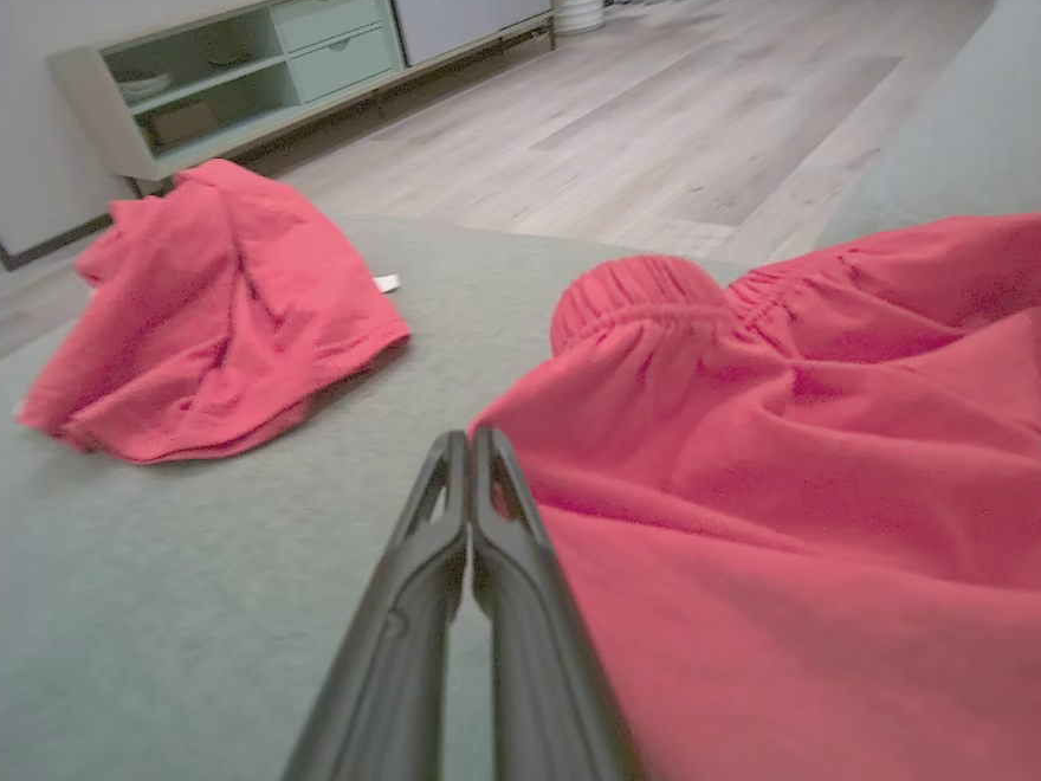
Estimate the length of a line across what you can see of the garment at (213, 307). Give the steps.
Real span ≈ 18.1 cm
Endpoints: (51, 434), (327, 219)
Apparent span = √((327 - 51)² + (434 - 219)²) = 350 px
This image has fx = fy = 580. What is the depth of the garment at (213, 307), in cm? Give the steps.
Depth = focal length · real span / apparent span = 580 · 18.1 / 350 = 30.0 cm
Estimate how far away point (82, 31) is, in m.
1.69
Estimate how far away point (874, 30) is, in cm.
191.9
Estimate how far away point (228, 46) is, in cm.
185.7
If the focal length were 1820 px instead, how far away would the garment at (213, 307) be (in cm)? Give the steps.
Depth = focal length · real span / apparent span = 1820 · 18.1 / 350 = 94.1 cm
